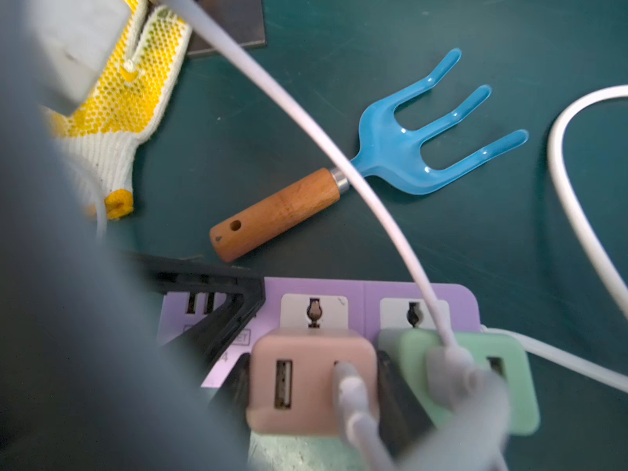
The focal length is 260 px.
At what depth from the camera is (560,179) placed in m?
0.174

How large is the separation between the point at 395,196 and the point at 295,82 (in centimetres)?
11.2

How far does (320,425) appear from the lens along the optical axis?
8.6 cm

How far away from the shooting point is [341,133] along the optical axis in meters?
0.189

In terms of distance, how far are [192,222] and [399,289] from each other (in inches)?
5.41

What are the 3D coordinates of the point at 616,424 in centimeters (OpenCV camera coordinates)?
(16.1, 9.4, 15.2)

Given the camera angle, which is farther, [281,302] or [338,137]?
[338,137]

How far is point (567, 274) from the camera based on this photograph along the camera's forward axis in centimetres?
16.8

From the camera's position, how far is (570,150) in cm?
18.4

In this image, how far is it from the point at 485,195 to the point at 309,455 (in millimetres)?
182

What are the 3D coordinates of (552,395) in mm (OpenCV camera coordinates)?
(131, 82, 155)

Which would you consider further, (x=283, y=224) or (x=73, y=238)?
(x=283, y=224)

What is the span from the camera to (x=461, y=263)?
170 millimetres

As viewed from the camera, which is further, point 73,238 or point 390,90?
point 390,90

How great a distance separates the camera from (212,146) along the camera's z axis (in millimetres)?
190

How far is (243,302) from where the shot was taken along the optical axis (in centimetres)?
11.6

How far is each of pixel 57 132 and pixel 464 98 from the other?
29.8 centimetres

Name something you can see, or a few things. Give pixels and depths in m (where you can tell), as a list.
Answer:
- purple power strip (363,293): 0.129 m
- green adapter (502,367)
- pink USB adapter (310,367): 0.089 m
